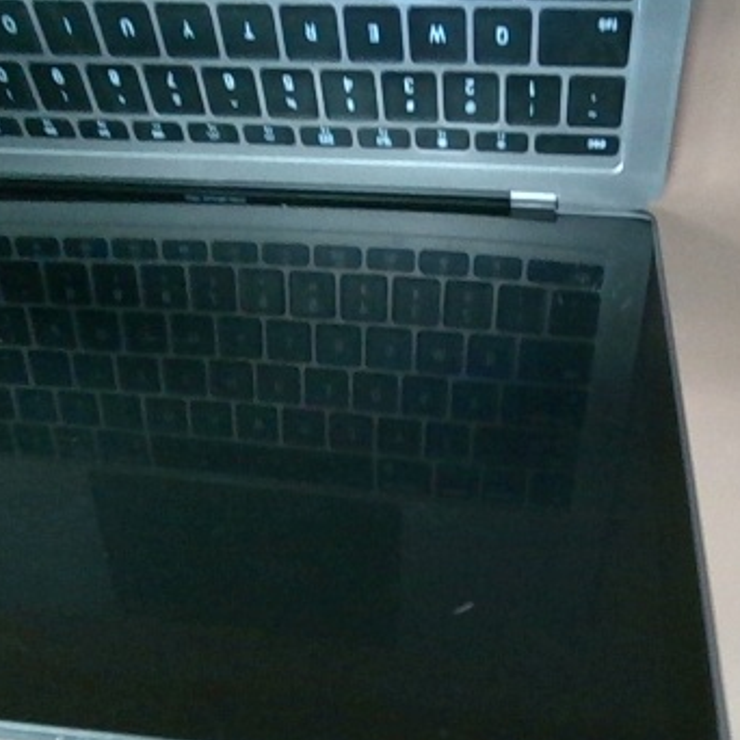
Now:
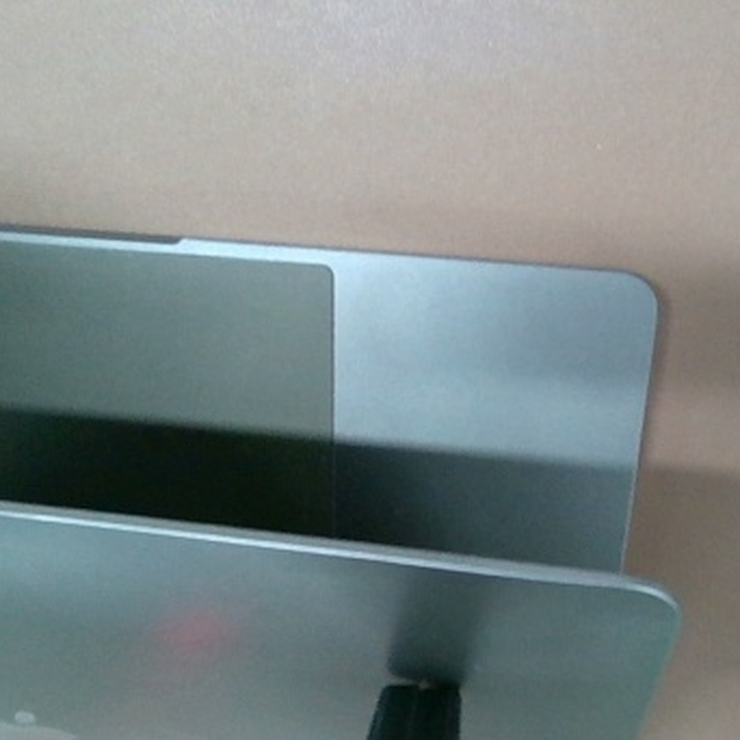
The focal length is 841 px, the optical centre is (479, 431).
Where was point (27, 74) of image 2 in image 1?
out of view
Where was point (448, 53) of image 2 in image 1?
out of view
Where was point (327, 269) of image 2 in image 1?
out of view
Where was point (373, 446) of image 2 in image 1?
out of view
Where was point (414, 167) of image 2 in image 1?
out of view
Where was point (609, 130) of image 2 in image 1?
out of view
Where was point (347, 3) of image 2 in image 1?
out of view
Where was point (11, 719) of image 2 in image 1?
out of view
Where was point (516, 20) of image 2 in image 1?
out of view
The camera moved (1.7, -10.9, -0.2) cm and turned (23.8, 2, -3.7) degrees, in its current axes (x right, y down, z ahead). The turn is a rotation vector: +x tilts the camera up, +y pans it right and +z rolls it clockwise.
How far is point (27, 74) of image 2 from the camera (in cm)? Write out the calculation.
In image 1: out of view, so can't triangulate
Depth ≈ 21.6 cm
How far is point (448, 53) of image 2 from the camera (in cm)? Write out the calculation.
In image 1: out of view, so can't triangulate
Depth ≈ 20.4 cm
